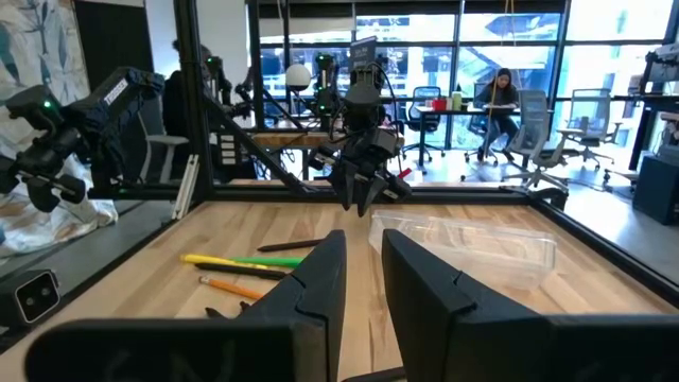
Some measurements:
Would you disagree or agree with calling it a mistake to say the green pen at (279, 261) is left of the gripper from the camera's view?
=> disagree
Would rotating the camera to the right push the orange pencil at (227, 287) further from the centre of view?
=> yes
